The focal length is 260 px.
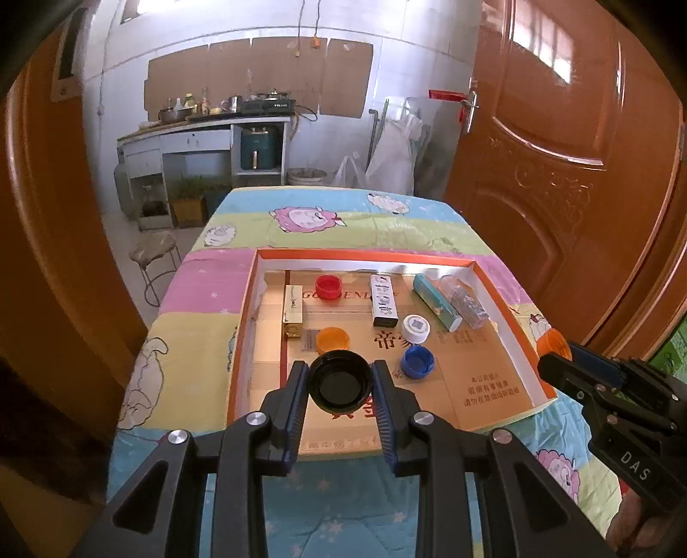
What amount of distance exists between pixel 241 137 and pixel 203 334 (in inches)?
62.99

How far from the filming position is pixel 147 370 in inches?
7.59

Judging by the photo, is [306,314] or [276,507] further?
[306,314]

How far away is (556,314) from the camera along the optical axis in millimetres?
512

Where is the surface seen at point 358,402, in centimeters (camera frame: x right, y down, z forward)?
(0.8, 4.8, 11.7)

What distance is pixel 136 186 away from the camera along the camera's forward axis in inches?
52.41

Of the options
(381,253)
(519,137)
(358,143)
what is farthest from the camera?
(358,143)

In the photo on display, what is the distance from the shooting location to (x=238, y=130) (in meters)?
1.279

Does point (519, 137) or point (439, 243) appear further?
point (519, 137)

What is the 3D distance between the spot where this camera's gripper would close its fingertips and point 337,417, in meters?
0.091

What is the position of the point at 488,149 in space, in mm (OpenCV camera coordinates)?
(513, -524, 703)

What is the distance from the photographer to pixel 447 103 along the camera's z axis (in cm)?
128.9

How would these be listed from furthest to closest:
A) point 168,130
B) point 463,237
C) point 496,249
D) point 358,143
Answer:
1. point 358,143
2. point 168,130
3. point 496,249
4. point 463,237

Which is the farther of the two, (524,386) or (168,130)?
(168,130)

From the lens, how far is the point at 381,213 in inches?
19.54

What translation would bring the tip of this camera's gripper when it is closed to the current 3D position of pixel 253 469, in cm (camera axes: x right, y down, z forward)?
(-2.4, 1.3, -7.1)

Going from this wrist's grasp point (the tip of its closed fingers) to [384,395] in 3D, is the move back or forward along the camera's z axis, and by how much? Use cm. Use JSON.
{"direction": "back", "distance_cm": 3.6}

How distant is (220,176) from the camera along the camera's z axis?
5.321 ft

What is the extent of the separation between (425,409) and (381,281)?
6.25 inches

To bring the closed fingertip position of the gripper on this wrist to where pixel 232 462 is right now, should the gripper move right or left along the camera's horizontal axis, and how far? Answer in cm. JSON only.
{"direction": "left", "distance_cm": 2.9}

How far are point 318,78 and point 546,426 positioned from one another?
216.8cm

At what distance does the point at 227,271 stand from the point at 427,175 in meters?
1.519

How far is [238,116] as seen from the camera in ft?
3.854

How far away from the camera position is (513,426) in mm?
197

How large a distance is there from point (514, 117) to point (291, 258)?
2.723 feet

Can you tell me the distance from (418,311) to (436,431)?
0.774 feet

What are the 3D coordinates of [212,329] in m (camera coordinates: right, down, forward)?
(-0.131, 0.030, 0.244)
